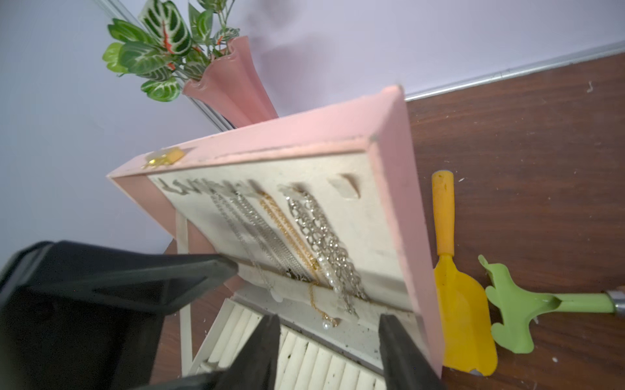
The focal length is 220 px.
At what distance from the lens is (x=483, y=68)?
382mm

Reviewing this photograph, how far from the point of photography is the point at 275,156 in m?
0.073

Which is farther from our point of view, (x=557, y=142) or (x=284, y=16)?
(x=284, y=16)

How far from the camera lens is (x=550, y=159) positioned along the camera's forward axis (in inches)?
10.33

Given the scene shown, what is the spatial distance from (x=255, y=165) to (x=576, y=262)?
29.6 centimetres

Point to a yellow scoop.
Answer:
(453,287)

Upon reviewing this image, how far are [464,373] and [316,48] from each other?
526 millimetres

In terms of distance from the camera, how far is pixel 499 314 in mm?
203

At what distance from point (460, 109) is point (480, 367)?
0.352 m

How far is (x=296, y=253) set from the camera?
0.130 meters

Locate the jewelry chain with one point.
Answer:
(324, 226)

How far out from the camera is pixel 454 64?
15.43 inches

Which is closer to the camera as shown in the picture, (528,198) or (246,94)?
(528,198)

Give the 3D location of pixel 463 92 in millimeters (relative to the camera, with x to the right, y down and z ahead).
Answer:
(258, -176, 395)

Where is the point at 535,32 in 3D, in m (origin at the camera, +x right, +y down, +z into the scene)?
(0.321, -0.229, 0.325)

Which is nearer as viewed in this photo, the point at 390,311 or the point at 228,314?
the point at 390,311

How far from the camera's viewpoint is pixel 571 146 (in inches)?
10.25

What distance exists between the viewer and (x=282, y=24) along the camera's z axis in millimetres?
443

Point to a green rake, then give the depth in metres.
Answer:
[514,304], 0.199 metres

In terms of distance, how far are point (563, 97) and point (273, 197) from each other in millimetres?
428
